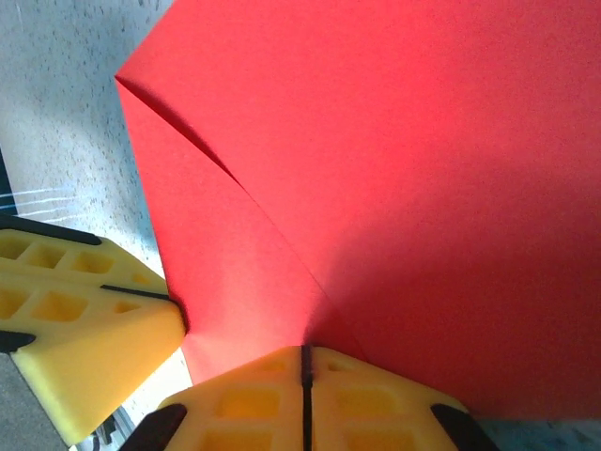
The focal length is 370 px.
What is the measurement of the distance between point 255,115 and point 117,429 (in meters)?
0.376

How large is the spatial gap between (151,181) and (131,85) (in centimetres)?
2.7

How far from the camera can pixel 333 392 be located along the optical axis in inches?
2.65

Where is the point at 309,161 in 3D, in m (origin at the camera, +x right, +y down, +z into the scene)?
(0.002, -0.014, 0.077)

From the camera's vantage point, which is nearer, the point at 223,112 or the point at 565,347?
the point at 565,347

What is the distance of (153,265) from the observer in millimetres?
172

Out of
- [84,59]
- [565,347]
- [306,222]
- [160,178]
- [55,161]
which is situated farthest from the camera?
[55,161]

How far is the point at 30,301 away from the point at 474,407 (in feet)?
0.333

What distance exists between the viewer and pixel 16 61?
0.296 meters

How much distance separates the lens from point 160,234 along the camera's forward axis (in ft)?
0.356

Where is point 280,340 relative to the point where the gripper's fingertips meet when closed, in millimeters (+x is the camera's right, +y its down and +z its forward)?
(-7, -6, 3)

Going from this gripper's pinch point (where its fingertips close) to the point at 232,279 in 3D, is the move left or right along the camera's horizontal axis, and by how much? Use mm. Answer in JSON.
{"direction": "left", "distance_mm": 20}

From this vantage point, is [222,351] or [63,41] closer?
[222,351]

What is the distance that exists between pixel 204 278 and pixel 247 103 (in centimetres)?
5.0

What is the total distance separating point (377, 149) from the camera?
0.064 m

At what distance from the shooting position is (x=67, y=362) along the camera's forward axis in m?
0.084

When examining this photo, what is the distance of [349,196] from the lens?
7.2 cm

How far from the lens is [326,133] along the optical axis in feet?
0.237

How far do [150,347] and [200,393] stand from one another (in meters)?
0.043

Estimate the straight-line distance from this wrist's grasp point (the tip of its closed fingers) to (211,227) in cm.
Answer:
4.3

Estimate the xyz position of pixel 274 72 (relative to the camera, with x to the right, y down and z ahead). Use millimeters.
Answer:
(-6, -33, 77)

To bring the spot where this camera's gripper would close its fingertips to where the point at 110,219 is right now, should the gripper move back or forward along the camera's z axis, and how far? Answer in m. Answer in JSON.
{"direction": "forward", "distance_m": 0.113}

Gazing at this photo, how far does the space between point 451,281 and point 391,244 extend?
12mm

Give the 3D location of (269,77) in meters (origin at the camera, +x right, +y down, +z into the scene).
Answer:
(-0.007, -0.032, 0.078)

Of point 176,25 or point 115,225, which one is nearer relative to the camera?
point 176,25

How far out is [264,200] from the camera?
0.088 metres

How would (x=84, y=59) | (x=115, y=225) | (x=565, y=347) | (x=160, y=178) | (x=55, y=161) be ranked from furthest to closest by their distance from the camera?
(x=55, y=161) → (x=115, y=225) → (x=84, y=59) → (x=160, y=178) → (x=565, y=347)
